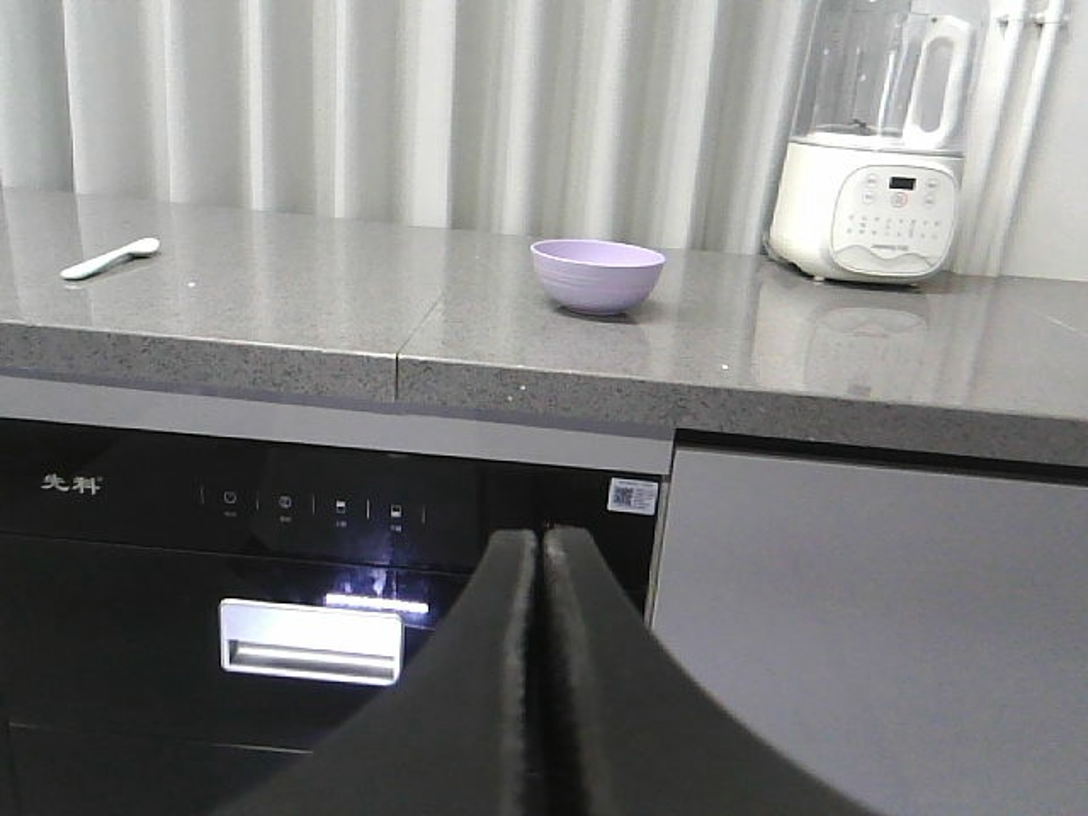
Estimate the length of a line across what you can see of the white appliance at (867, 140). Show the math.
Physical size ≈ 21.6 cm
Edge pixels: (793, 125), (962, 160)
Size in the image = √((962 − 793)² + (160 − 125)²) = 173 px
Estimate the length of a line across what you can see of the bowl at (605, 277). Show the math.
Physical size ≈ 11.6 cm
Edge pixels: (538, 277), (658, 277)
Size in the image = 658 − 538 = 120 px
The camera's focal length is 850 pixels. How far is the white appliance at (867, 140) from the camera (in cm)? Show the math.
Distance = focal length × physical size / size in the image = 850 × 21.6 / 173 = 106.1 cm
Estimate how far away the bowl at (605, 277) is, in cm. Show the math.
Distance = focal length × physical size / size in the image = 850 × 11.6 / 120 = 82.2 cm
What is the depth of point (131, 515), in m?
0.74
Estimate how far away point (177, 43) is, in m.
1.22
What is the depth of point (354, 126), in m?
1.24
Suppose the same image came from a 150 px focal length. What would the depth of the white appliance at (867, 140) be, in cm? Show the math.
Distance = focal length × physical size / size in the image = 150 × 21.6 / 173 = 18.7 cm
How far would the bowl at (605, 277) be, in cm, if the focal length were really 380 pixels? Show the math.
Distance = focal length × physical size / size in the image = 380 × 11.6 / 120 = 36.7 cm
